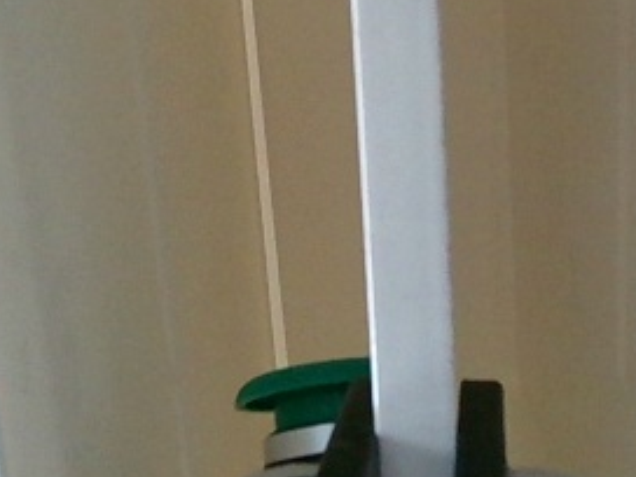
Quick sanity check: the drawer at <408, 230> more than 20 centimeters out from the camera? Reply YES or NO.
NO
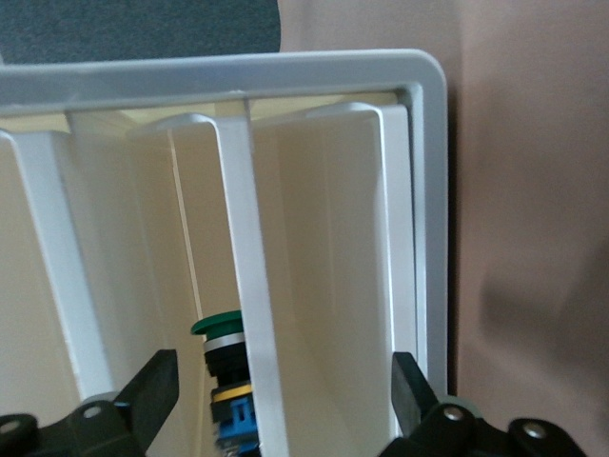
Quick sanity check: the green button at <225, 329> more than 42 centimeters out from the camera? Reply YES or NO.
NO
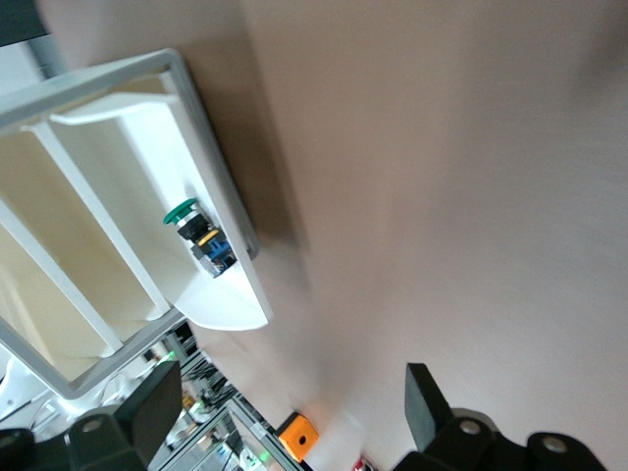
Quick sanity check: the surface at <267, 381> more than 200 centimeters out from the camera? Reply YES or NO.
NO
